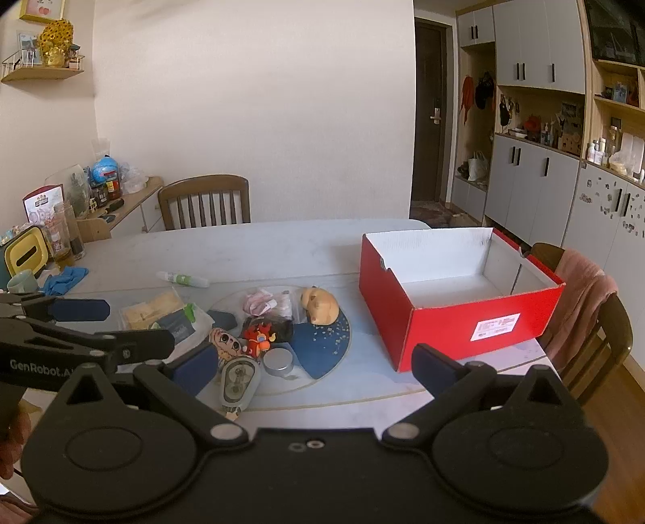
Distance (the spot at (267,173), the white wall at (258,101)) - 34.4 centimetres
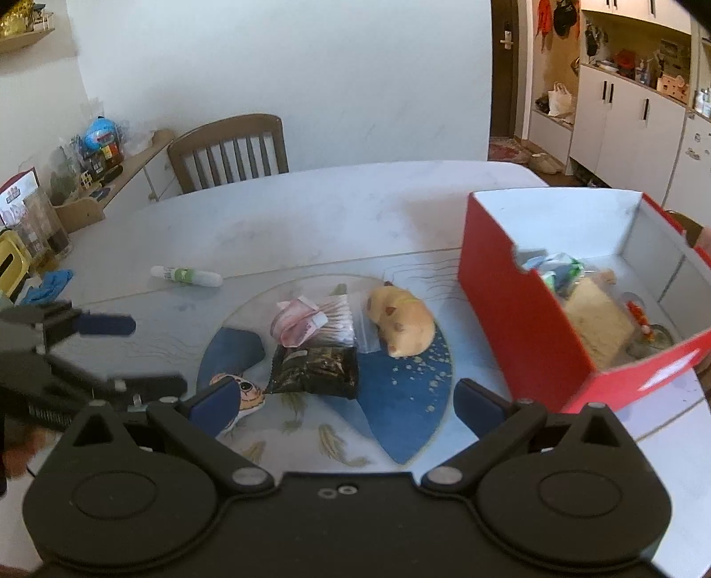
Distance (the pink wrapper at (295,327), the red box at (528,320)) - 17.9 centimetres
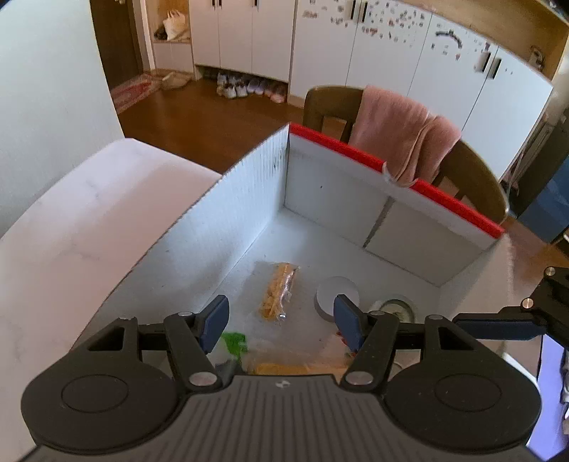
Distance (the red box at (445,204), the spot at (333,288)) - 11.4 centimetres
